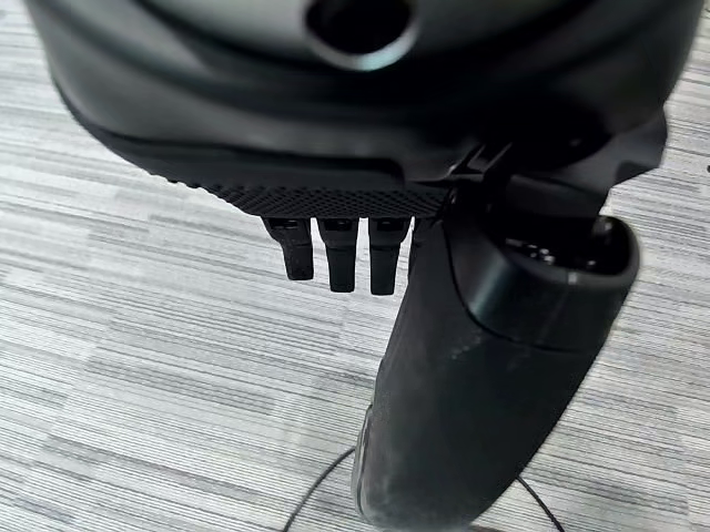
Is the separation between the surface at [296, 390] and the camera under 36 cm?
Nope.
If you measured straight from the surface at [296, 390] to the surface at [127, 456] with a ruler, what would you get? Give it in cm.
Approximately 25 cm.
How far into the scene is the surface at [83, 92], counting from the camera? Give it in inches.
Approximately 2 in.
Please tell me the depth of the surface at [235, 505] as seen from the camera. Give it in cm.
Approximately 46 cm.
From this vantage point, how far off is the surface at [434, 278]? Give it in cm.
Approximately 6 cm.
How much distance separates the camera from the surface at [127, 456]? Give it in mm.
Approximately 481 mm.
